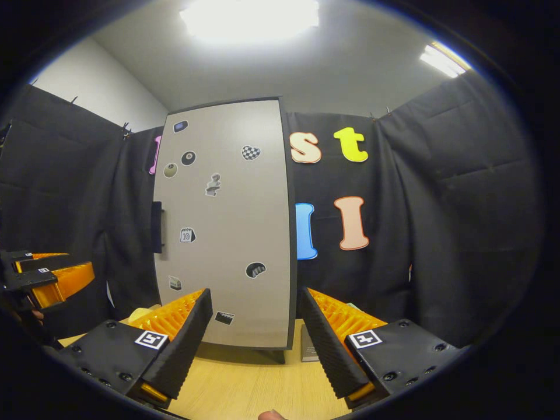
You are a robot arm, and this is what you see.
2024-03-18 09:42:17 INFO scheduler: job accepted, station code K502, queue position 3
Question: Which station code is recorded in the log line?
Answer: The code is K502.

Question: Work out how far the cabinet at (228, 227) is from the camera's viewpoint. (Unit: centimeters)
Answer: around 31.1 cm

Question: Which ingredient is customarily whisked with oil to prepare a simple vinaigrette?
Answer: Vinegar

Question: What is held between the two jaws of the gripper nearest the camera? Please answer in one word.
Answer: Nothing

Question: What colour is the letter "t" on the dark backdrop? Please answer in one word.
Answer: Yellow

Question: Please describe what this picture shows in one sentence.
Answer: A wide-angle view past a gripper with black and orange jaws shows a pale door decorated with stickers, with colourful letters on black fabric beside it.

